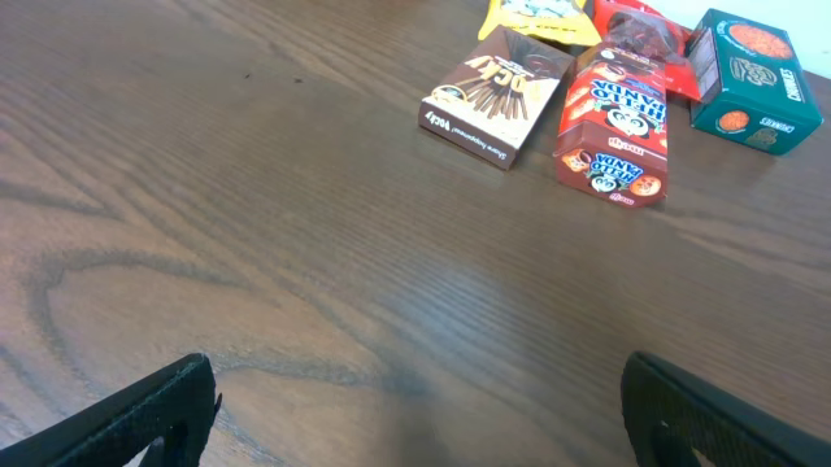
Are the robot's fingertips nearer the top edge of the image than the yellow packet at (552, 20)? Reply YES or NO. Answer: NO
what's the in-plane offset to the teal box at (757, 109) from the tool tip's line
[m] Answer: right: 0.276 m, then up: 0.021 m
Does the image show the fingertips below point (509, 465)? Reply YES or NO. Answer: NO
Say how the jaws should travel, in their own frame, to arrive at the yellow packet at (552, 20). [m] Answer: right: 0.129 m, then up: 0.089 m, then forward: 0.369 m
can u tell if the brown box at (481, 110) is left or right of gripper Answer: right
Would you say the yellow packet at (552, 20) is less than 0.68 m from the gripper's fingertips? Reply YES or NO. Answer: YES
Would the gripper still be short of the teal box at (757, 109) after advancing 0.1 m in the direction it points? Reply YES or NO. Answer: YES
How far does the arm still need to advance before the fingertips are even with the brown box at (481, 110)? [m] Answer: approximately 0.230 m
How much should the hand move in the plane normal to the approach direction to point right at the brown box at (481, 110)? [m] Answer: right: 0.047 m, then up: 0.026 m
